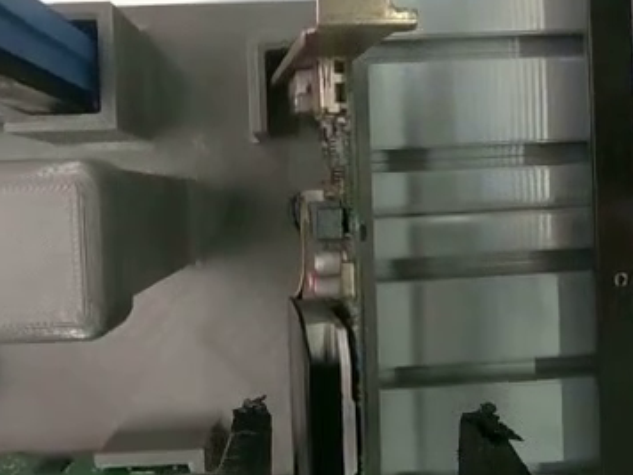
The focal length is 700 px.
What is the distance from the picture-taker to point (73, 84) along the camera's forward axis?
0.627 feet

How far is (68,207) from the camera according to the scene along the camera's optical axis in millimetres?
105

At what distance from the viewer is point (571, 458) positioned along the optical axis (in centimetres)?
25.8

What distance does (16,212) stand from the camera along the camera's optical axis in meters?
0.105

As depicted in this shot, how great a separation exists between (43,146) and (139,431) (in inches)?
4.10

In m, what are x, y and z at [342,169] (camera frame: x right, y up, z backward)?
(0.007, 0.018, -0.181)

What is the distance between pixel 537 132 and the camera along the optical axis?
0.250 metres

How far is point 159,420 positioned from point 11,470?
0.049 m

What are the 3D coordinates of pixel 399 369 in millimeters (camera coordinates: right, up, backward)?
(30, -48, -256)

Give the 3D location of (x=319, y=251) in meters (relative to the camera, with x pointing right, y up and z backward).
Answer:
(0.001, -0.004, -0.179)

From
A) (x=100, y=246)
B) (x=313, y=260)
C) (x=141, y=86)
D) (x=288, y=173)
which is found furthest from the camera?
(x=288, y=173)

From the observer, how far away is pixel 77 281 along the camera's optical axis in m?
0.106

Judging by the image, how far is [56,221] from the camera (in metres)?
0.105

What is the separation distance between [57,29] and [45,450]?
15.0 cm

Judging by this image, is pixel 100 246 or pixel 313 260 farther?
pixel 313 260

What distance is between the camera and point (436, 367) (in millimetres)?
257

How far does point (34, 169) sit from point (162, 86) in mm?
142

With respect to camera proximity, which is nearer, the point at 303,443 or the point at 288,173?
the point at 303,443

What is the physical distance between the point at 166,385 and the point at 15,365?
53 mm

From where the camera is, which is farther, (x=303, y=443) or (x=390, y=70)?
(x=390, y=70)

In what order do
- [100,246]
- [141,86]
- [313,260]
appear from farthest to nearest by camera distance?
[141,86] > [313,260] > [100,246]

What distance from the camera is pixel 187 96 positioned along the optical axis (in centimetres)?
24.3

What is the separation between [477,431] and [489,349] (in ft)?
0.407
